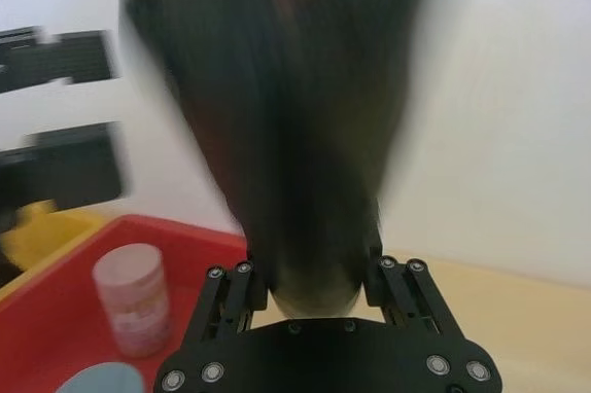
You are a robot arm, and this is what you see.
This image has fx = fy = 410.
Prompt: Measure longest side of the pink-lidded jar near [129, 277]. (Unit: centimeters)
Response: 8.9 cm

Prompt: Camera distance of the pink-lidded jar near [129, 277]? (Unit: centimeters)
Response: 30.2 cm

